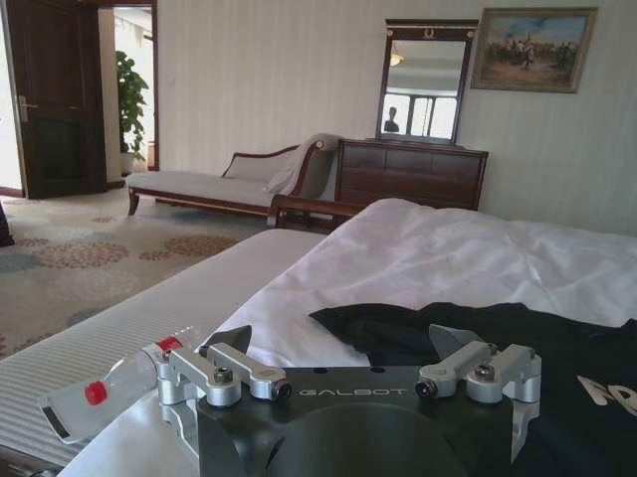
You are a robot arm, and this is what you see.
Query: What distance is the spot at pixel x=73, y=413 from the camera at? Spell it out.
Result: Two feet.
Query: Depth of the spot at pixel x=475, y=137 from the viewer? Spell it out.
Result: Eleven feet.
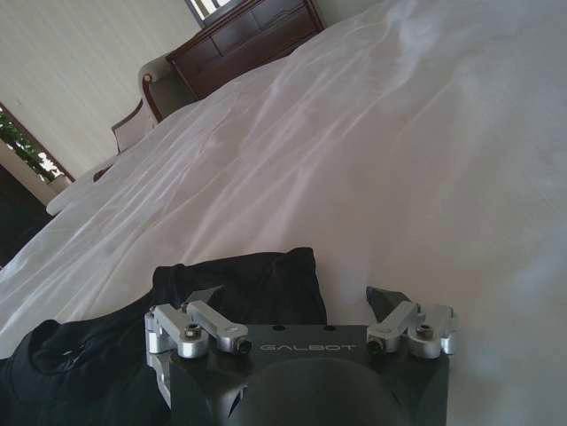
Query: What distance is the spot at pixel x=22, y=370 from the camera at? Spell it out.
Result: One foot.
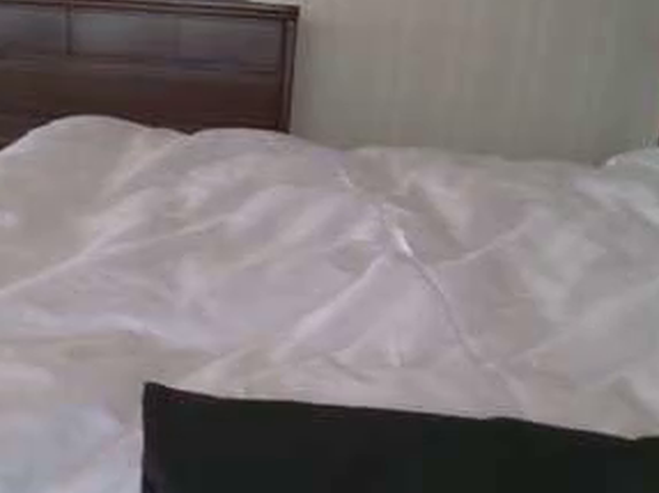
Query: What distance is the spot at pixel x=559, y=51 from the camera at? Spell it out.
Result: Twelve feet.
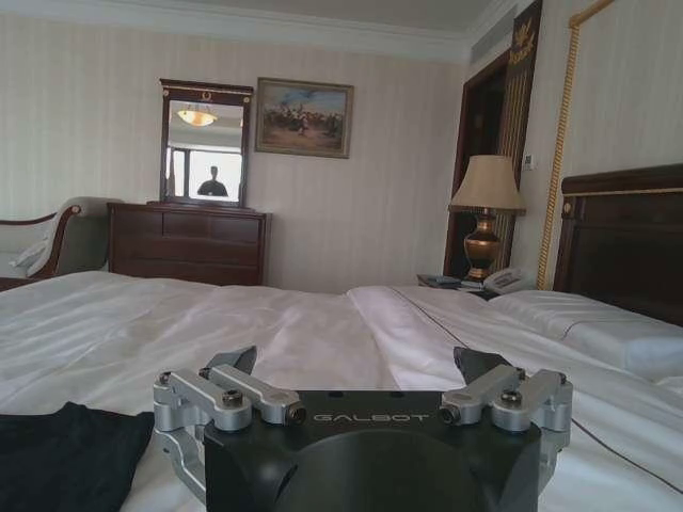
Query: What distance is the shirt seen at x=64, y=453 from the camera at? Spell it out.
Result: Two feet.
